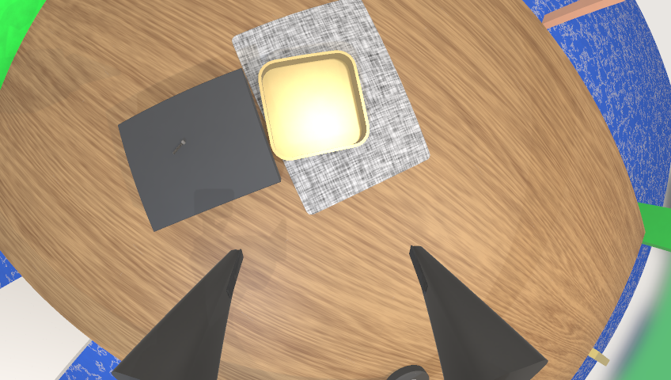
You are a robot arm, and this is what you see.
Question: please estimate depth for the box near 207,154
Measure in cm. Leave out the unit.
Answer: 29.6

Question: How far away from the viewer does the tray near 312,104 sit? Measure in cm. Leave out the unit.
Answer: 36.4

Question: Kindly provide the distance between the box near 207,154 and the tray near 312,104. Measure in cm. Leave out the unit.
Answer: 15.2

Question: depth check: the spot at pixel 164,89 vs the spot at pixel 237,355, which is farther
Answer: spot at pixel 237,355

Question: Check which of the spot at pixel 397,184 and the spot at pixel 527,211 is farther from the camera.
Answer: spot at pixel 527,211

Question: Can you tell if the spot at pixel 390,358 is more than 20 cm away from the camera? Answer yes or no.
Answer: Yes.

